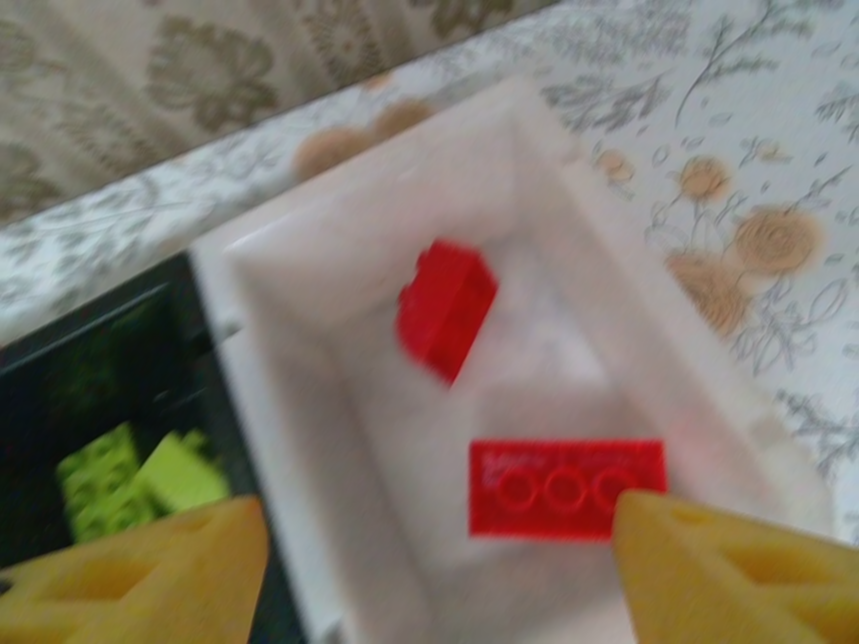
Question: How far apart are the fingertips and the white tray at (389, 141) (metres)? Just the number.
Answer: 0.119

